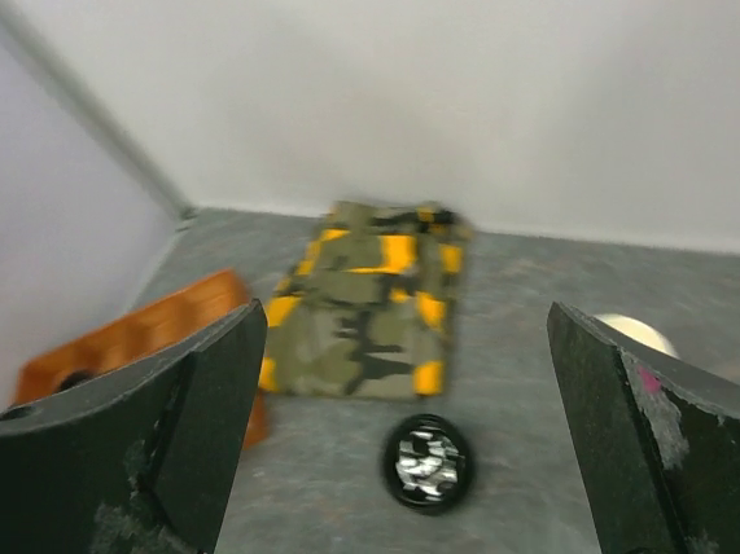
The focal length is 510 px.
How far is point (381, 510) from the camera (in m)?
0.532
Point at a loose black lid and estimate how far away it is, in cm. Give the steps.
Position in the image: (427, 461)
Opposite edges: (381, 464), (473, 464)
Apparent size = 473 - 381 = 92 px
Physical size ≈ 9.4 cm
Depth = focal length × physical size / apparent size = 510 × 9.4 / 92 = 52.1 cm
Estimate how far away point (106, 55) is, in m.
0.707
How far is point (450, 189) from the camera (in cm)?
69.5
